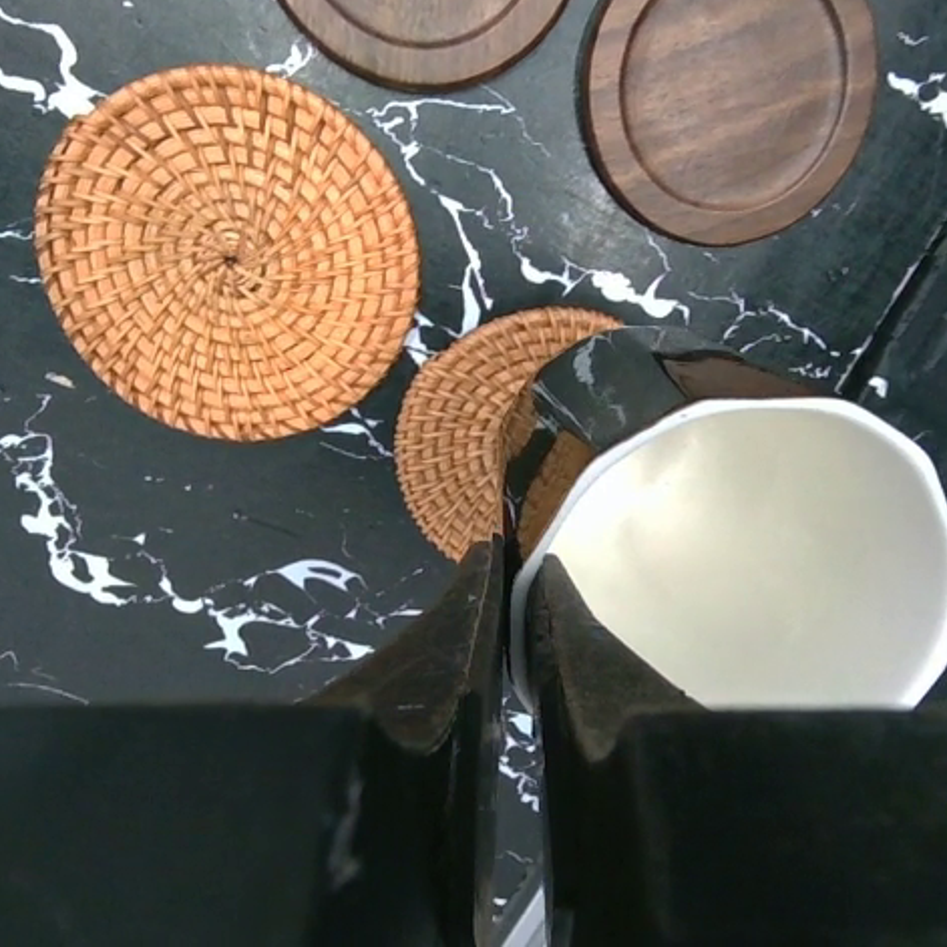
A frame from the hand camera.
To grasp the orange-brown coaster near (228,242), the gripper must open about 105 mm.
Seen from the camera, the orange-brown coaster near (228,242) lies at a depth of 226 mm.
